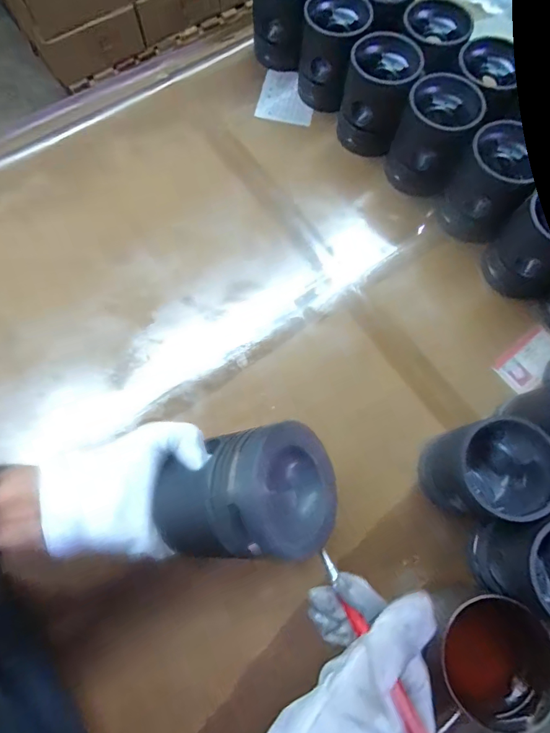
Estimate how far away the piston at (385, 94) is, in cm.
56.3
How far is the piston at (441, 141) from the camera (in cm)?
53.4
